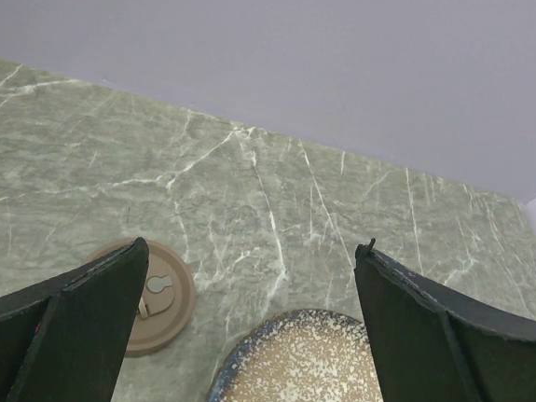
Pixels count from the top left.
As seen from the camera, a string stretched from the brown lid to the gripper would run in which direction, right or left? right
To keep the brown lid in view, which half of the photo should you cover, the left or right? right
